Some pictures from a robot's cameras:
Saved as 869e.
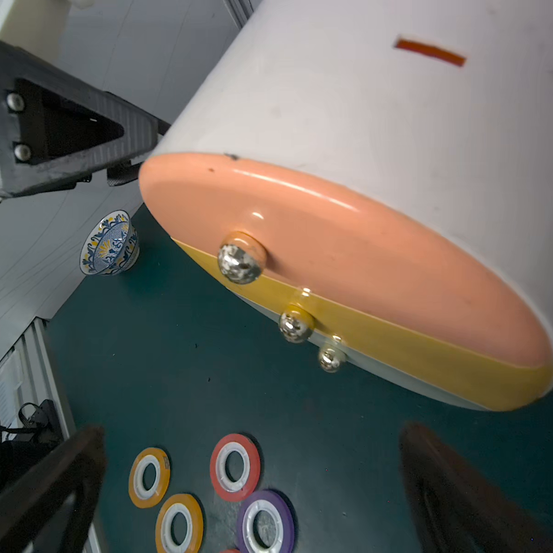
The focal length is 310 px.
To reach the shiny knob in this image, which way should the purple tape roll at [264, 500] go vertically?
up

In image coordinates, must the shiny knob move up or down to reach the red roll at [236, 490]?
down

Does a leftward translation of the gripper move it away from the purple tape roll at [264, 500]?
Yes.

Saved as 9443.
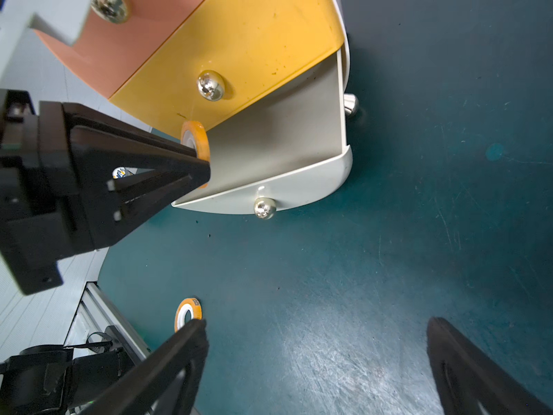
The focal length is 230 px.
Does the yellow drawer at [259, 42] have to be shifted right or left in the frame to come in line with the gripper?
right

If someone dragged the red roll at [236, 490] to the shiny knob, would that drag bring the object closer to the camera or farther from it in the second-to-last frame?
closer

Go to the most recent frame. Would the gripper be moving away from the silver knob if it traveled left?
No.

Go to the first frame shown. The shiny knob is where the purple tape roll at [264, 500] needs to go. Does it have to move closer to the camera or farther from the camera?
closer

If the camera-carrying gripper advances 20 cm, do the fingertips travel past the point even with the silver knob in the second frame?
Yes.

